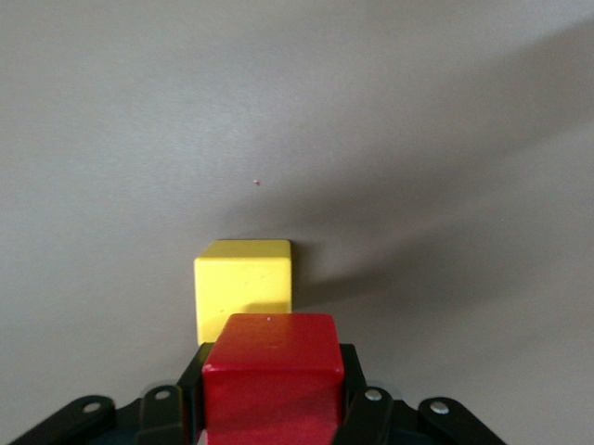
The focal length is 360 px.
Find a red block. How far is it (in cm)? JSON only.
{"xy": [273, 371], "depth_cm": 12.5}
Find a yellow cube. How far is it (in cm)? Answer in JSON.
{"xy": [242, 275], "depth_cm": 19.7}
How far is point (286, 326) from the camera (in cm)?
15.3
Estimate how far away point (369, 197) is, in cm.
23.5
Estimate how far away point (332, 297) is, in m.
0.246
